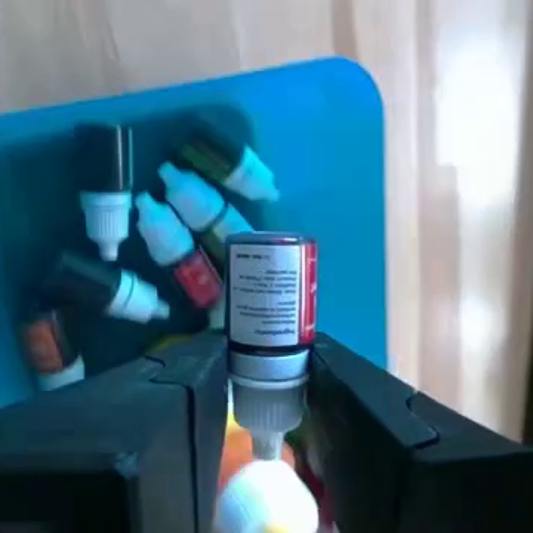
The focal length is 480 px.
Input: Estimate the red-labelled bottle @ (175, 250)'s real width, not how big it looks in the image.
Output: approx. 1.4 centimeters
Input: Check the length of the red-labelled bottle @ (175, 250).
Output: approx. 4.7 centimeters
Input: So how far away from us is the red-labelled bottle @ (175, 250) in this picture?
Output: approx. 16.8 centimeters
